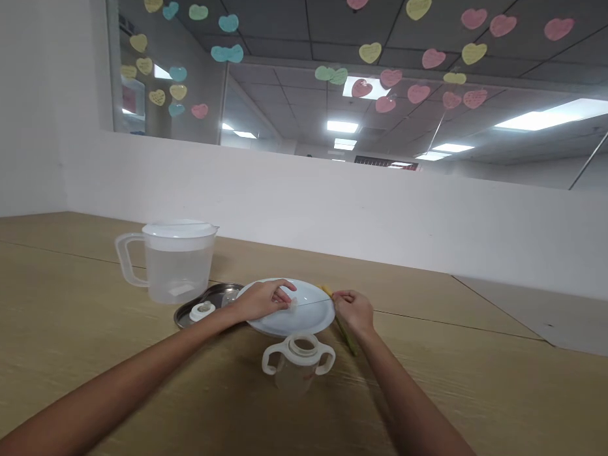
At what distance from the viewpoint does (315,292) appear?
1.566ft

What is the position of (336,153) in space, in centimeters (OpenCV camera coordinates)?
(85.3, -265.3, 561.7)

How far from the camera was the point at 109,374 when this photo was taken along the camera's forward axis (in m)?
0.21

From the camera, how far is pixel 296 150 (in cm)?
502.8

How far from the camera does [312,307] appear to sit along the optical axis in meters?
0.46

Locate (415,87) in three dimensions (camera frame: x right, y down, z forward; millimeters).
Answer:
(375, -628, 717)

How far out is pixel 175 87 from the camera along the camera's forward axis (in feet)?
2.52

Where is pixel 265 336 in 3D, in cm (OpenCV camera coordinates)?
(-7.4, 27.4, 39.4)

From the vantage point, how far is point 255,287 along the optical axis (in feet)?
1.10

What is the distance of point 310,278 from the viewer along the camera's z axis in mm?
729

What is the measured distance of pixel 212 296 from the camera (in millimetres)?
496

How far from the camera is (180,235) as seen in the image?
0.40 meters
